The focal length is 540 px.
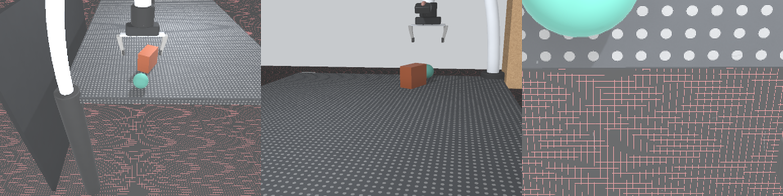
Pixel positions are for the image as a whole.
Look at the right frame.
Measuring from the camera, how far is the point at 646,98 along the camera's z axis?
1.13 metres

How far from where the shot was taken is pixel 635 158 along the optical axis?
120.4 cm

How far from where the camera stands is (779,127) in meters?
1.20

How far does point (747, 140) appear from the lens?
3.959ft
